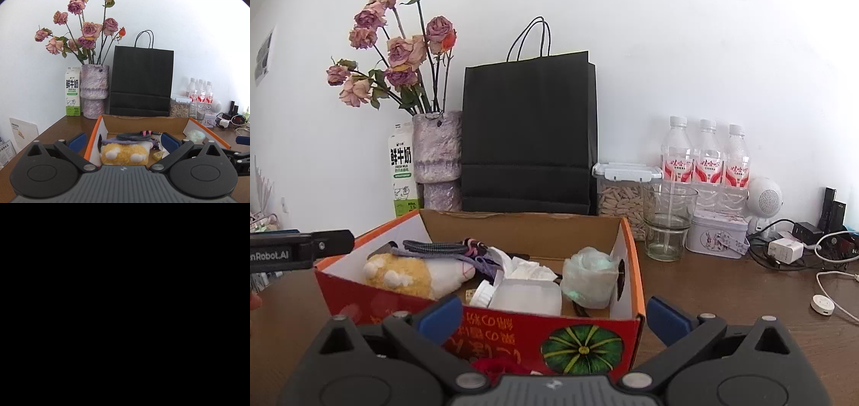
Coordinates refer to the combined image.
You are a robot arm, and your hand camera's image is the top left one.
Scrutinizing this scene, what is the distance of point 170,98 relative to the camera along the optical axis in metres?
0.466

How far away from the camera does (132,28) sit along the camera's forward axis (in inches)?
19.85

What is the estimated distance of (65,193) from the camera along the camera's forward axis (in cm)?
3.5

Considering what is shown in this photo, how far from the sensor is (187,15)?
17.97 inches

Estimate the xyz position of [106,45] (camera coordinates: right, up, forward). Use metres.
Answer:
(-0.089, 0.296, 0.524)

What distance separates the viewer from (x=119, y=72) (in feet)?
1.518

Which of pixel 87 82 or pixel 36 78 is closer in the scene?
pixel 87 82

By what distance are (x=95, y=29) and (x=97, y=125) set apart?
12.49 inches

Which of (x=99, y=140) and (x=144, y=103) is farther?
(x=144, y=103)

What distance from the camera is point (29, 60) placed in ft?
1.823

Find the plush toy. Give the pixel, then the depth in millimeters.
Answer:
(125,153), 213 millimeters

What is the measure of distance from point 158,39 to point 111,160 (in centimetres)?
57.3

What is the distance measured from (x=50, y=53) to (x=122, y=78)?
0.477 metres

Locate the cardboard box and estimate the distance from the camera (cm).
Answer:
(140, 123), 38.2 cm

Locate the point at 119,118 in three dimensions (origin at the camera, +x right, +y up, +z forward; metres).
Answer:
(-0.014, -0.044, 0.373)

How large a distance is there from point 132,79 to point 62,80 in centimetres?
40.2

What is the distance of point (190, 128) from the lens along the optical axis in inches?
14.60

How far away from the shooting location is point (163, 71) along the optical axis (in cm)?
44.4
